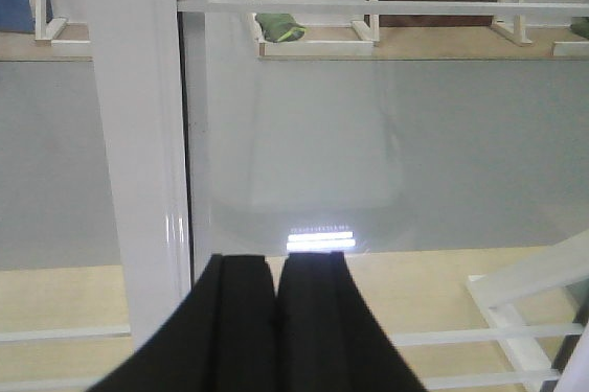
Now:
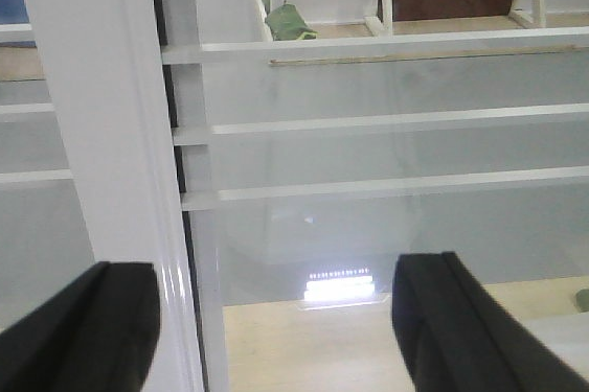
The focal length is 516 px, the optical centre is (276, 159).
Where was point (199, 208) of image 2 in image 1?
[195, 9]
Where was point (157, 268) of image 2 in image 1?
[152, 73]
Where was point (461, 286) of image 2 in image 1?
on the gripper
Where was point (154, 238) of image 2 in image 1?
[151, 37]
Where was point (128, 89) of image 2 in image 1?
out of view
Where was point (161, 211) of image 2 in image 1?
[159, 4]
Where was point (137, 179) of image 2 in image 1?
out of view
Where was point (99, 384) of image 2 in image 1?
on the gripper
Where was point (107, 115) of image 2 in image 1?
out of view
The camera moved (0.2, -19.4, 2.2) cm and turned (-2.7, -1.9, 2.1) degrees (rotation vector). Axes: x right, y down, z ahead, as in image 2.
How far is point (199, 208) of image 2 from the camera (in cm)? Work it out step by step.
Same point in image 1: (195, 9)
Lens distortion: small
With the camera's turn undone = (195, 9) rotated by (2.7, 1.9, -2.1) degrees = (205, -14)
Disparity in y = -14 − 208 = -222 px
Pixels from centre = -14 − 159 = -173 px
Depth = (focal length × move down − pixels from centre × move ahead) / disparity = (516 × (-19.4) − (-173) × 2.2) / (-222) = (-10010.4 − (-380.6)) / (-222) = -9629.8 / (-222) = 43.4 cm
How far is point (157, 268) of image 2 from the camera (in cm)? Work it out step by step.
Same point in image 1: (152, 73)
Lens distortion: small
With the camera's turn undone = (152, 73) rotated by (2.7, 1.9, -2.1) degrees = (165, 53)
Disparity in y = 53 − 268 = -215 px
Pixels from centre = 53 − 159 = -106 px
Depth = (focal length × move down − pixels from centre × move ahead) / disparity = (516 × (-19.4) − (-106) × 2.2) / (-215) = (-10010.4 − (-233.2)) / (-215) = -9777.2 / (-215) = 45.5 cm
